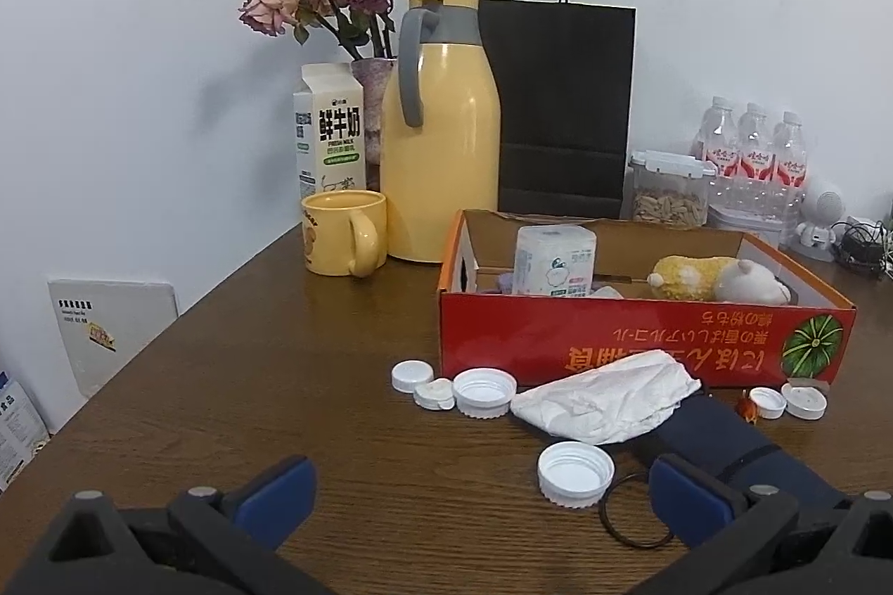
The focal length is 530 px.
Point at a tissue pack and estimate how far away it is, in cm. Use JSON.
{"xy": [556, 261], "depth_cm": 41.6}
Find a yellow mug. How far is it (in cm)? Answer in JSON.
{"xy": [347, 233], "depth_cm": 53.0}
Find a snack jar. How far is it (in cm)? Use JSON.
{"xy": [671, 191], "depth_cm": 66.0}
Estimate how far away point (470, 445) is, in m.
0.31
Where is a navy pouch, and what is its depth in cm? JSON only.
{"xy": [734, 451], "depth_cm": 26.2}
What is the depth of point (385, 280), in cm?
54.9
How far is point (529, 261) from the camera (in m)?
0.42
